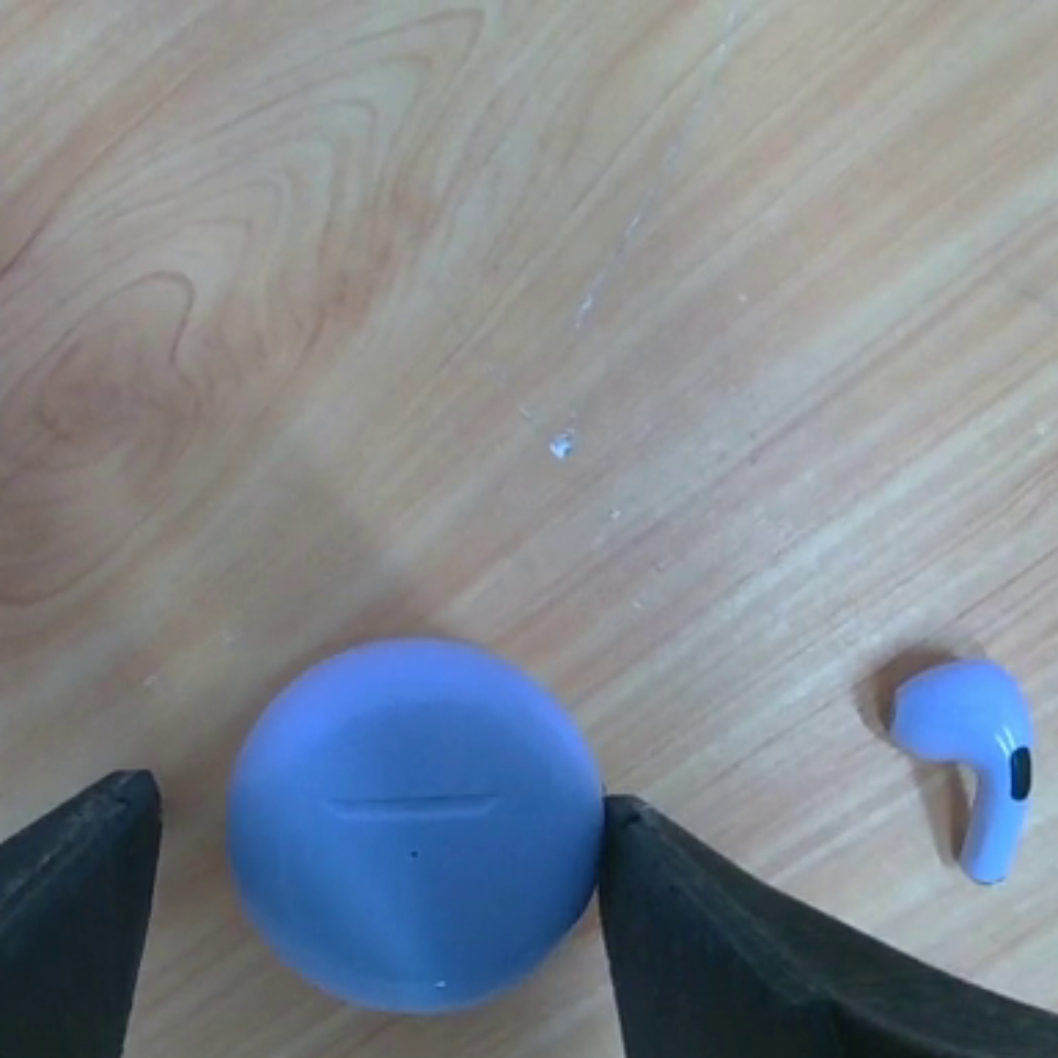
1. Camera distance of the purple disc (centimetres)? Round it. Leave out the unit.
13
2. Is the purple disc's width under 3 centimeters? True or false?
False
3. What depth would a depth sensor at the camera report for the pale purple earbud (centimetres)? Round it. Leave out the unit.
14
